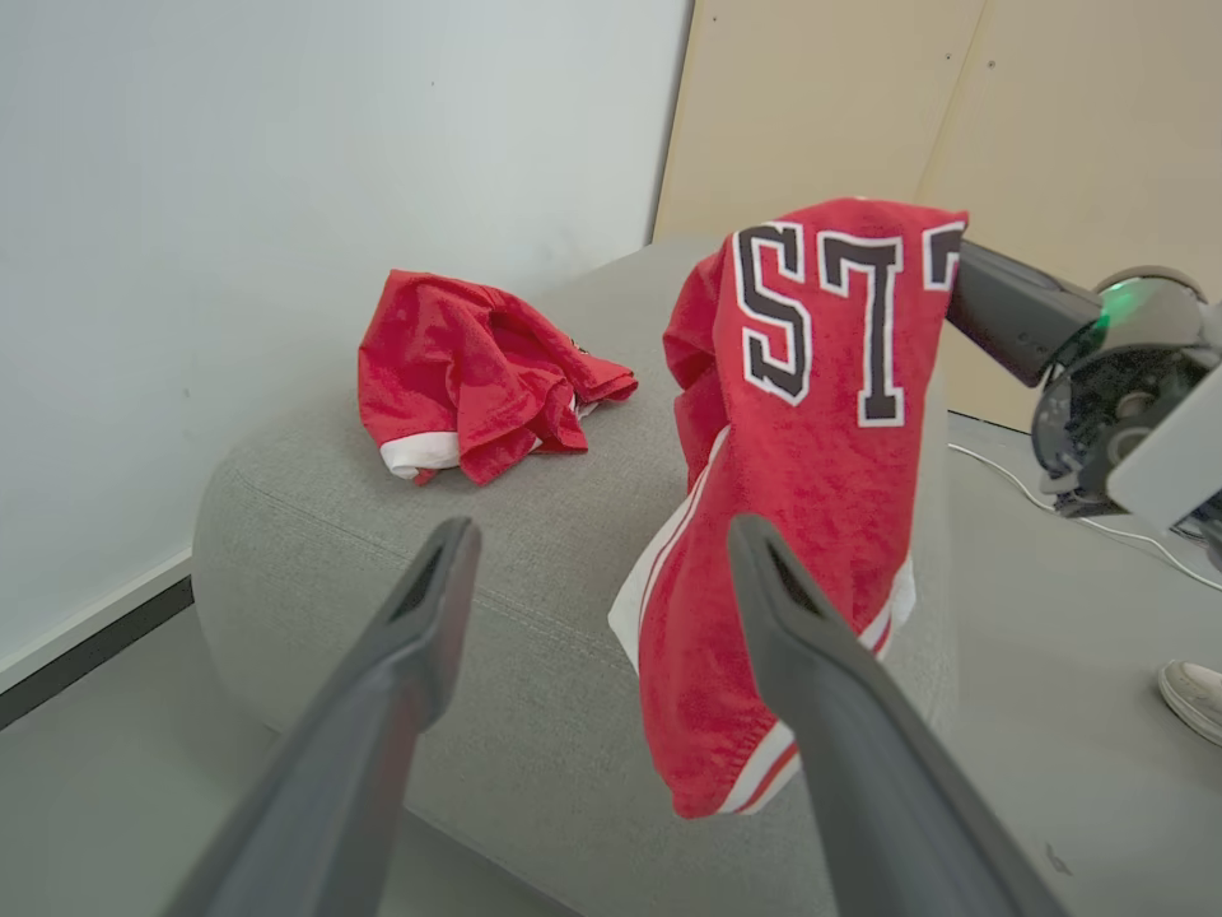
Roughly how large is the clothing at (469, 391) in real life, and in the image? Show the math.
Real span ≈ 16.8 cm
Edge pixels: (361, 347), (585, 438)
Apparent span = √((585 − 361)² + (438 − 347)²) = 242 px
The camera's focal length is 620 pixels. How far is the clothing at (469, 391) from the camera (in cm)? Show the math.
Depth = focal length × real span ÷ apparent span = 620 × 16.8 ÷ 242 = 43.0 cm
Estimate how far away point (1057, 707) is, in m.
0.759
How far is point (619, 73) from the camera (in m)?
1.186
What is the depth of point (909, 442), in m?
0.182
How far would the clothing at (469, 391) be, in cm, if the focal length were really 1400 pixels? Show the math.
Depth = focal length × real span ÷ apparent span = 1400 × 16.8 ÷ 242 = 97.2 cm
